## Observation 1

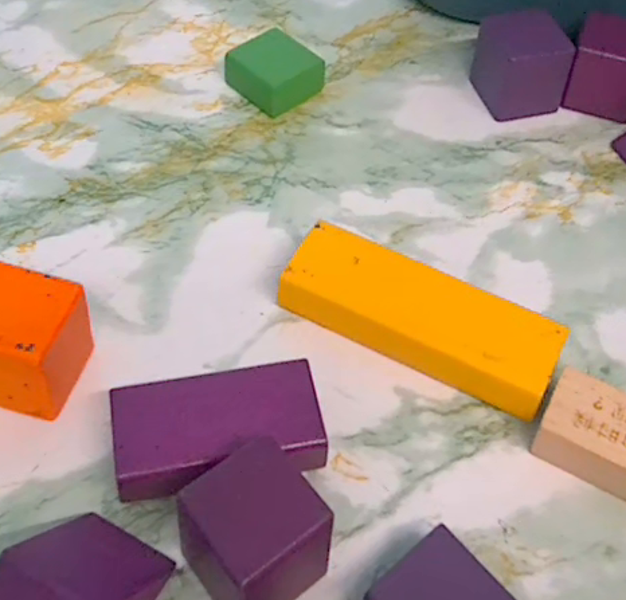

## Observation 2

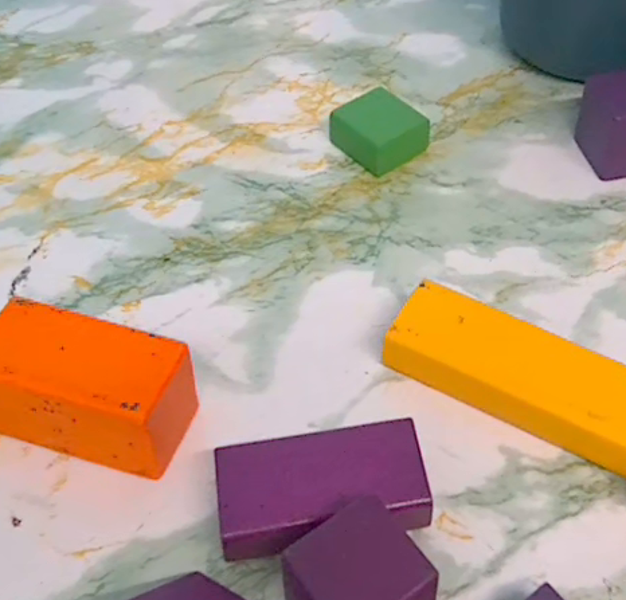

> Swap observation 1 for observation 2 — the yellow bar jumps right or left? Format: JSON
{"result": "right"}
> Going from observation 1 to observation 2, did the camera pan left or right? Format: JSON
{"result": "left"}
